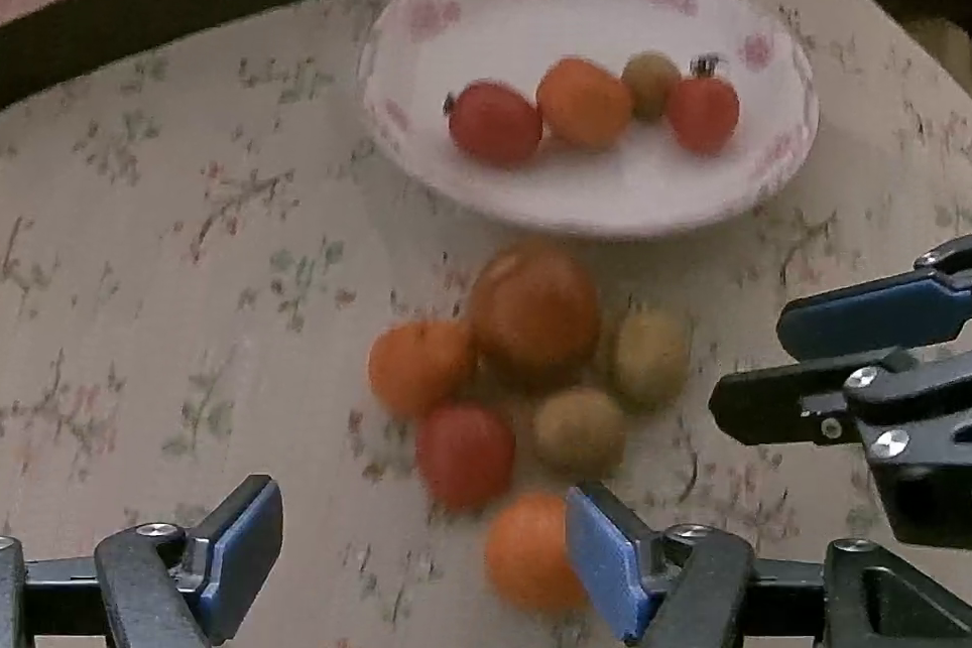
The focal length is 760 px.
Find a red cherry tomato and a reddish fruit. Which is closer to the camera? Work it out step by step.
Red cherry tomato: at (494, 124), depth ~ 27.0 cm
Reddish fruit: at (467, 442), depth ~ 20.8 cm
Depths: 20.8 < 27.0
Closer: reddish fruit
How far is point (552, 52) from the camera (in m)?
0.32
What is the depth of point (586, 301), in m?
0.22
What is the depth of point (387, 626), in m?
0.20
